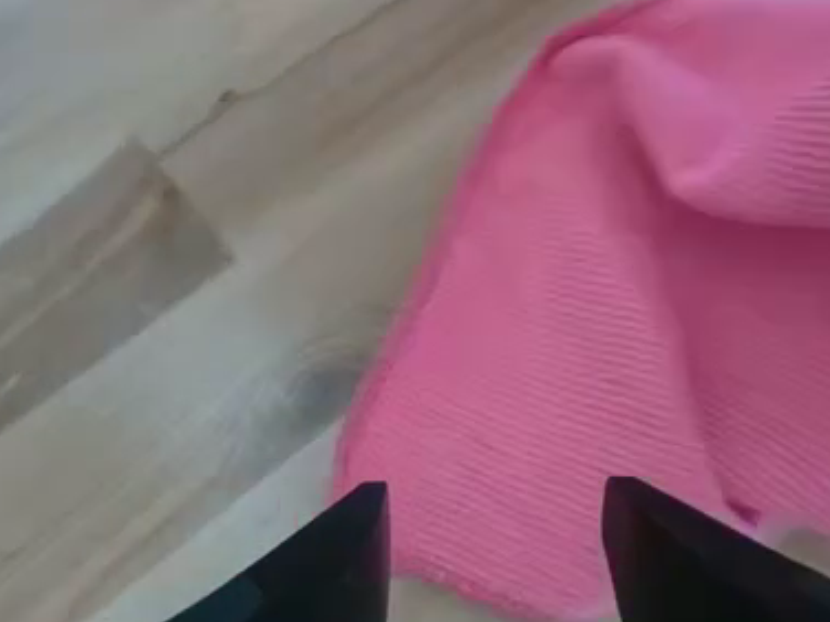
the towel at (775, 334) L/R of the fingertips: right
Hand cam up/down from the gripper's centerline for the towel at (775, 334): up
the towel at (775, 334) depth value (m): 0.146
